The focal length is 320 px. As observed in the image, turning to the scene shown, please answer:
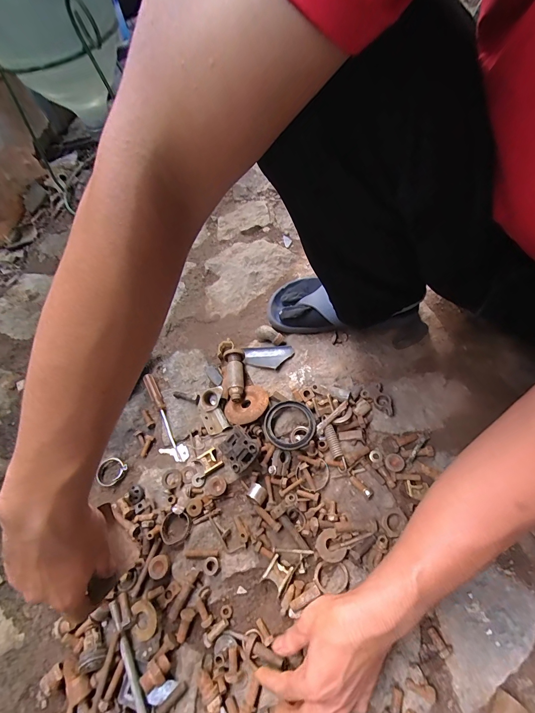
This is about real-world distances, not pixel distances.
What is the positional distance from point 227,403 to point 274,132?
1.279 feet

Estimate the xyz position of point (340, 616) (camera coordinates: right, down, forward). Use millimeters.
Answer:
(64, 227, 280)

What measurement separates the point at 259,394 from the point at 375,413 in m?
0.177

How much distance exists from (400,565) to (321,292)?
0.381 meters

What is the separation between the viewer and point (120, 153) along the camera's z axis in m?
0.146

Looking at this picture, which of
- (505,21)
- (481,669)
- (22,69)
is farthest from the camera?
(22,69)

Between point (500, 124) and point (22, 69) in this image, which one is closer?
point (500, 124)

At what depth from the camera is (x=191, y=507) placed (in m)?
0.430

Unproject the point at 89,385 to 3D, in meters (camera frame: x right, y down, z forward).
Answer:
(-0.105, 0.017, 0.189)

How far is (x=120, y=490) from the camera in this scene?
45.4cm

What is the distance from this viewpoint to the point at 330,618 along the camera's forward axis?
28.4 centimetres

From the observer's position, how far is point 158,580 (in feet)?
1.305

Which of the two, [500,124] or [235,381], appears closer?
[500,124]

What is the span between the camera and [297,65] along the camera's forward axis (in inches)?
5.51

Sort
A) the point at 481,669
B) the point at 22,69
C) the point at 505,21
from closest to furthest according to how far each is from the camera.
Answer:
the point at 505,21
the point at 481,669
the point at 22,69

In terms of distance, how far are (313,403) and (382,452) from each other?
11.9cm

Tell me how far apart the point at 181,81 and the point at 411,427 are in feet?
1.548

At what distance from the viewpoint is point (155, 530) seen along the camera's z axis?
0.420m

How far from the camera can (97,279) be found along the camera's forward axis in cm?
16.4

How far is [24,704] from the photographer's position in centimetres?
35.8

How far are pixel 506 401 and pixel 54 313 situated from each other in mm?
569

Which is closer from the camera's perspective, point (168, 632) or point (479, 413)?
point (168, 632)

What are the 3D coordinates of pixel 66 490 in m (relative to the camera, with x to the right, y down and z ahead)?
(-0.132, 0.088, 0.210)
